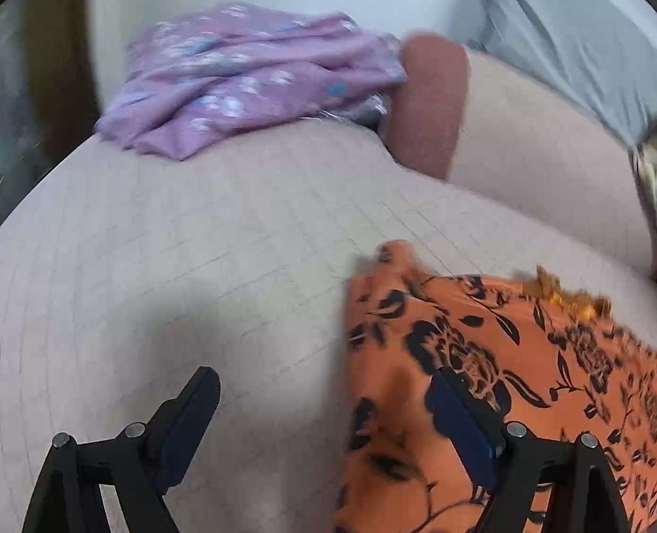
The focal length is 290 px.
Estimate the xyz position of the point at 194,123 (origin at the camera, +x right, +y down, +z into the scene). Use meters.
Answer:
(-0.169, -0.185, 0.309)

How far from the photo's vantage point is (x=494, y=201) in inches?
15.50

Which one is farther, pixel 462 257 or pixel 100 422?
pixel 462 257

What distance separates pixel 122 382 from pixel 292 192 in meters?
0.237

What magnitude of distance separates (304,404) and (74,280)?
22.9 cm

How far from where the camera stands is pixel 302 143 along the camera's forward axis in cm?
36.2

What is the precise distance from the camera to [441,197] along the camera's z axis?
35.4cm

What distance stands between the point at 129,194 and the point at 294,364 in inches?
10.67

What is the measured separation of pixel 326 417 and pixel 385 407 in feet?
0.138

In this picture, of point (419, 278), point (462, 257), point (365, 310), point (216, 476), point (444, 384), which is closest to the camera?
point (444, 384)

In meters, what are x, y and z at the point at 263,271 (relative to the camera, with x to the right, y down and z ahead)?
(-0.051, 0.004, 0.224)

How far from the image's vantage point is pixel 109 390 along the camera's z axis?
0.138 m

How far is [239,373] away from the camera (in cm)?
16.7

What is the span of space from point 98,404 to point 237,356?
10.8 centimetres

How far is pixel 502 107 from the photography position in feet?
1.062

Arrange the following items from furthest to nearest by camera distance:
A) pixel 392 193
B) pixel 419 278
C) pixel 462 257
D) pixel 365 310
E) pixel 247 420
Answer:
pixel 392 193
pixel 462 257
pixel 419 278
pixel 365 310
pixel 247 420

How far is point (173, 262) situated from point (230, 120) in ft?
0.669

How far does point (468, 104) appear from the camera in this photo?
33.6cm

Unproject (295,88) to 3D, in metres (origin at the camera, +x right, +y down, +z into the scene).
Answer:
(-0.041, -0.232, 0.324)

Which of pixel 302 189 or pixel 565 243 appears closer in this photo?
pixel 302 189

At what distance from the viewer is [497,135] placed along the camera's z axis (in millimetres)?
342

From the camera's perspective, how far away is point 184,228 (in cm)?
24.4

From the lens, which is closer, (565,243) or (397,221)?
(397,221)
